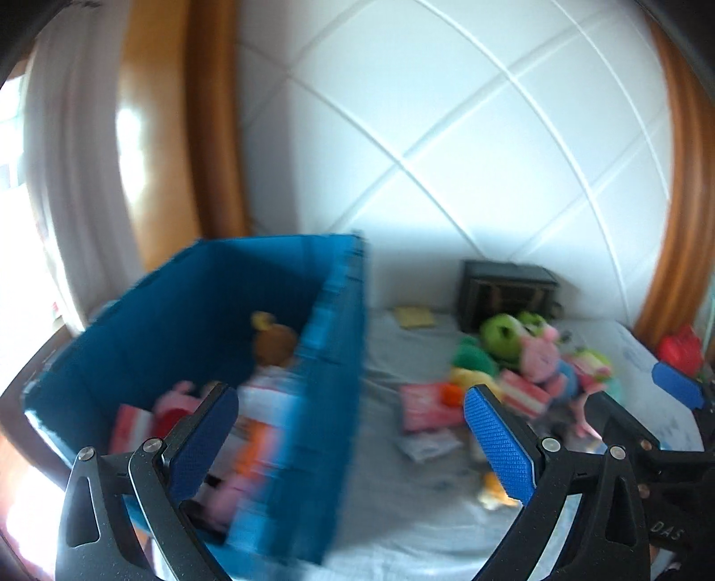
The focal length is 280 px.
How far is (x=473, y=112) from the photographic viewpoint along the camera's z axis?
21.14 inches

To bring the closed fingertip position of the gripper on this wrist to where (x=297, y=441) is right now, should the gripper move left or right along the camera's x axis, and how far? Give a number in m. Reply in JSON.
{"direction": "left", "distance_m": 0.036}

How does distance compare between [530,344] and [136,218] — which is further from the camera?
[136,218]

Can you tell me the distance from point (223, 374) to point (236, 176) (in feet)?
1.658

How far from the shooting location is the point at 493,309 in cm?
66.5

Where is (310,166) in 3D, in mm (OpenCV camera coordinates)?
(-113, -376, 680)

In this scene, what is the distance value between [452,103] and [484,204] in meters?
0.293

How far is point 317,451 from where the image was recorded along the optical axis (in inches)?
6.98

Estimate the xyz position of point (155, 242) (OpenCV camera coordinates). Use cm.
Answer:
(-61.8, -19.7, 69.2)

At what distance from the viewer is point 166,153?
541 mm

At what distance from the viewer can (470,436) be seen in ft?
1.472

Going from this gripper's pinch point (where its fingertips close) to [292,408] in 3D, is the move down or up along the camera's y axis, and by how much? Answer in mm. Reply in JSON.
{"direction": "down", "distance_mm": 40}

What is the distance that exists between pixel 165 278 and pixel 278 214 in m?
0.398

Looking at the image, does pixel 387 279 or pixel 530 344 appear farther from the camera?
pixel 387 279

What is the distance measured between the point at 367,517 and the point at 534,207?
33.28 inches

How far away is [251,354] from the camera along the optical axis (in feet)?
2.214

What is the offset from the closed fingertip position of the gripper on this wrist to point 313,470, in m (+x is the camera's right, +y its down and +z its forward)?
(-0.026, 0.079, 0.034)

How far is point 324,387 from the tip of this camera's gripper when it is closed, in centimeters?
9.8

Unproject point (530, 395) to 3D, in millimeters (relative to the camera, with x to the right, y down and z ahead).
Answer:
(341, 173, 427)

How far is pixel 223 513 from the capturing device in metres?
0.218

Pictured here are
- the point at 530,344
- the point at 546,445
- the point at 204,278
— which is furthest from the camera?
the point at 204,278

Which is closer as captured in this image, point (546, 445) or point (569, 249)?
point (546, 445)

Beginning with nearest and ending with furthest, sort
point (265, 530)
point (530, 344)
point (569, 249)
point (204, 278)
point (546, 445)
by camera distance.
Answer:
point (546, 445) < point (265, 530) < point (530, 344) < point (204, 278) < point (569, 249)

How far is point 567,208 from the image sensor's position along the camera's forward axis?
60.4cm

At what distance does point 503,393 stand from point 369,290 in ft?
1.663

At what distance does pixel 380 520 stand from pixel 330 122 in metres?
0.866

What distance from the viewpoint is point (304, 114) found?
0.602m
